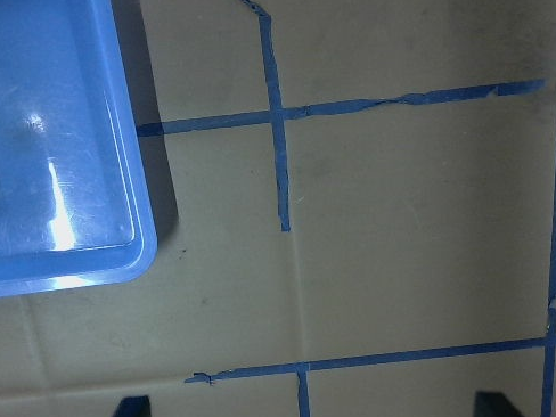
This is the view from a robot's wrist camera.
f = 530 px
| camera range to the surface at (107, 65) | 39.3 cm |
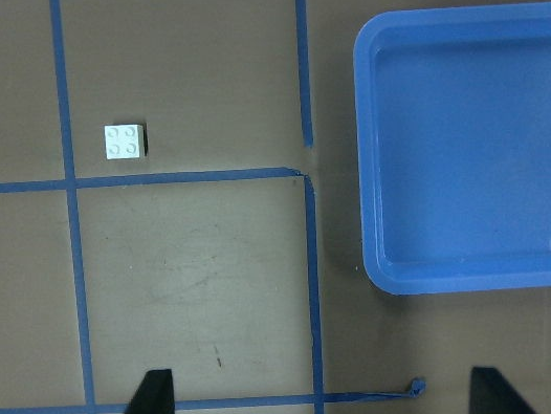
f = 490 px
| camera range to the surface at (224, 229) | 49.7 cm |
